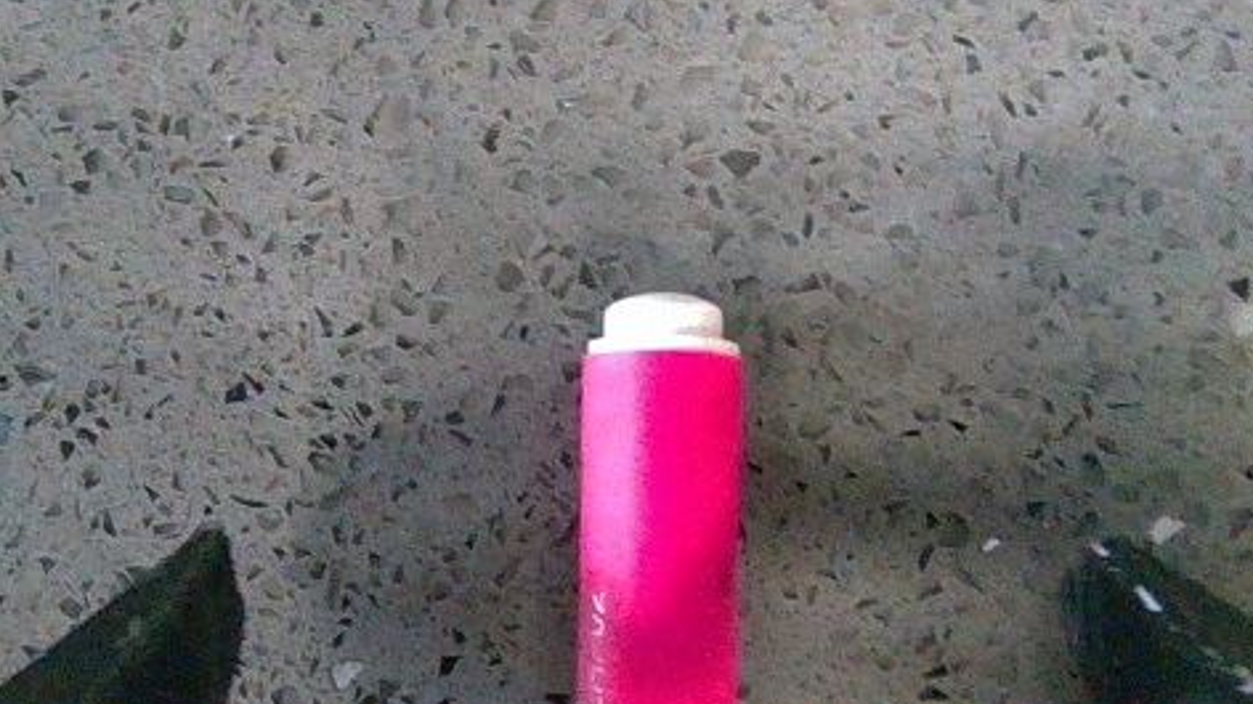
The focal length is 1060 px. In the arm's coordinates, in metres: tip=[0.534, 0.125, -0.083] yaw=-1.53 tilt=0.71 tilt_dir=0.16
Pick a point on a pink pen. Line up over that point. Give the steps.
Pink pen: at (662, 609)
Going straight down, the gripper lands at: (634, 566)
Offset right in the picture ≈ 0.003 m
Offset up in the picture ≈ -0.004 m
Picture right, in the arm's axes = (cos(yaw), sin(yaw)) = (cos(-1.53), sin(-1.53)) = (0.041, -0.999)
Picture up, in the arm's axes = (-sin(yaw), cos(yaw)) = (0.999, 0.041)
Move = offset right · picture right + offset up · picture up = 0.003 · (0.041, -0.999) + (-0.004) · (0.999, 0.041) = (-0.004, -0.003) m
Goal = tip + move = (0.534, 0.125) + (-0.004, -0.003) = (0.530, 0.122) m
Distance to move = √((-0.004)² + (-0.003)²) = 0.005 m
Lined up to begin with (within 0.02 m)? 0.005 < 0.02, so yes
